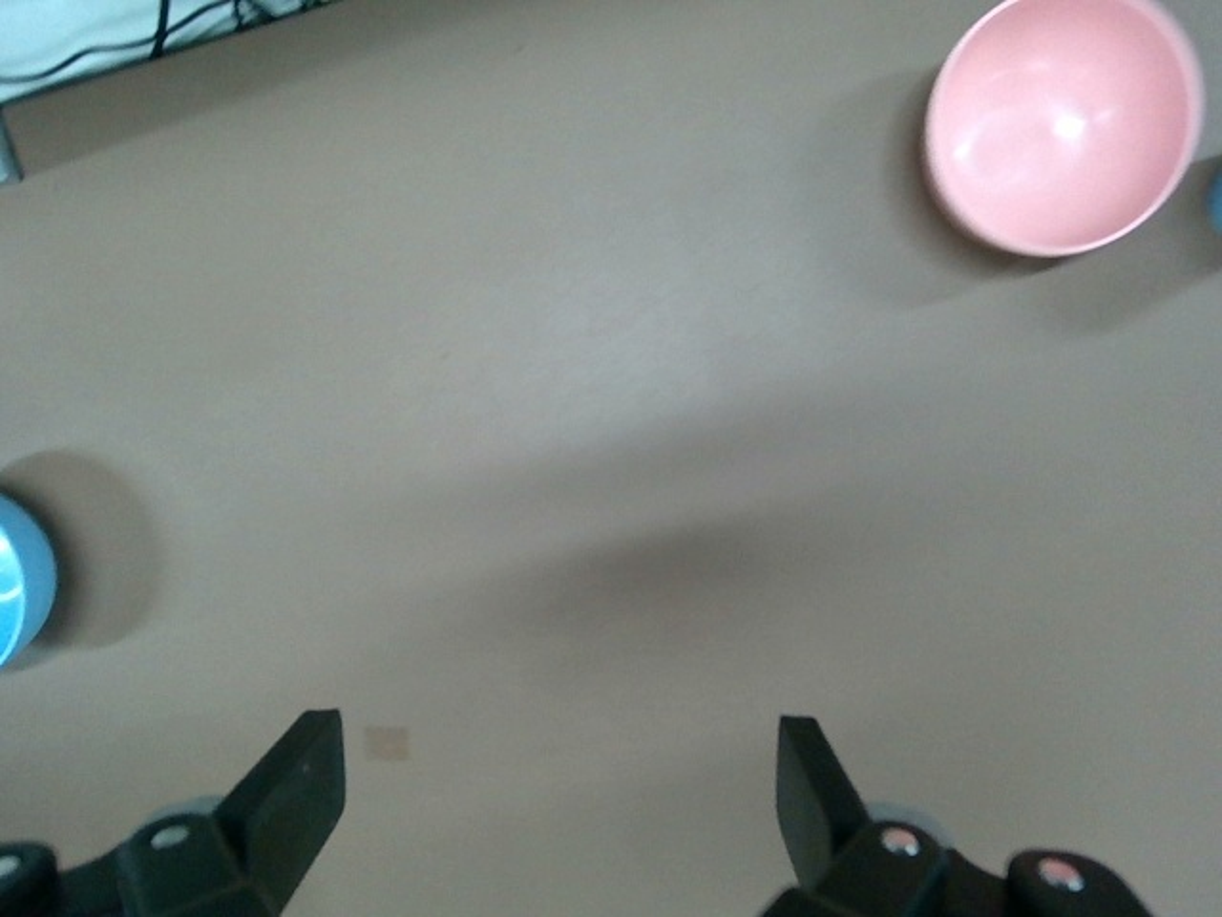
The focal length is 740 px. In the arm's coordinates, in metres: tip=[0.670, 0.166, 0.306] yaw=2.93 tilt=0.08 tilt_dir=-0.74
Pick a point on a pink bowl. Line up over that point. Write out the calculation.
Pink bowl: pixel (1066, 106)
Where the gripper would land: (626, 517)
Offset right in the image ≈ 0.253 m
Offset up in the image ≈ 0.236 m
Image right, in the arm's axes = (cos(yaw), sin(yaw)) = (cos(2.93), sin(2.93)) = (-0.978, 0.210)
Image up, in the arm's axes = (-sin(yaw), cos(yaw)) = (-0.210, -0.978)
Move = offset right × image right + offset up × image up = 0.253 × (-0.978, 0.210) + 0.236 × (-0.210, -0.978) = (-0.297, -0.178) m
Target = tip + move = (0.670, 0.166) + (-0.297, -0.178) = (0.373, -0.012) m
Length of the move = √((-0.297)² + (-0.178)²) = 0.346 m
Lined up to begin with (within 0.02 m)? 0.346 ≥ 0.02, so no
